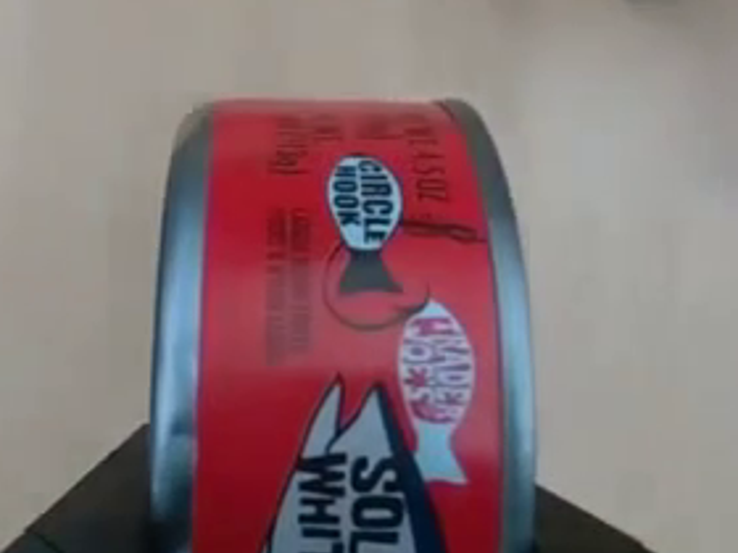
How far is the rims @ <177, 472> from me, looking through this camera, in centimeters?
Roughly 7.1 cm from the viewpoint.
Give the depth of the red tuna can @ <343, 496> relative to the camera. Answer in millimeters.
About 73 mm.
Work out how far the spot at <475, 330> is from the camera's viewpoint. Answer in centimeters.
Roughly 7.7 cm.
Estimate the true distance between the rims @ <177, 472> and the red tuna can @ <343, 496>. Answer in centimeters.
Roughly 1.4 cm in a straight line.
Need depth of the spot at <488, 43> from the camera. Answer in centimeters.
Roughly 23.3 cm.
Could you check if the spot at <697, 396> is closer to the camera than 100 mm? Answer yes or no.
no
